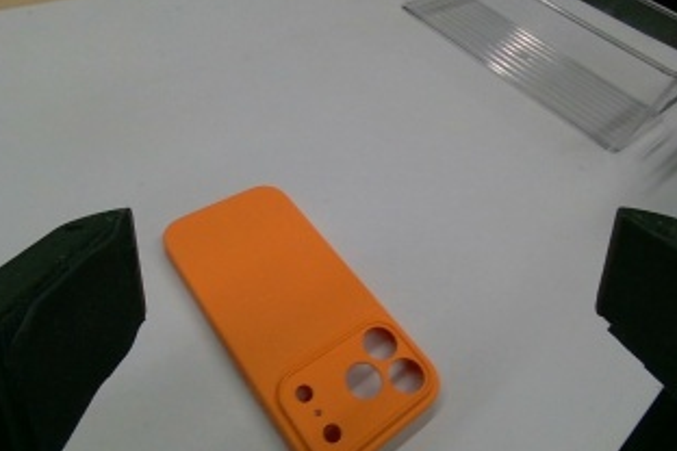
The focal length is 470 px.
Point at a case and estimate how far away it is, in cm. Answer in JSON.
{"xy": [300, 317], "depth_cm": 23.0}
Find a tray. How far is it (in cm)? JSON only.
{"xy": [576, 53], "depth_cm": 40.0}
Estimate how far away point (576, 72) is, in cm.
44.4
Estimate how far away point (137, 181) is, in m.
0.283
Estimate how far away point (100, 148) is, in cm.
29.5
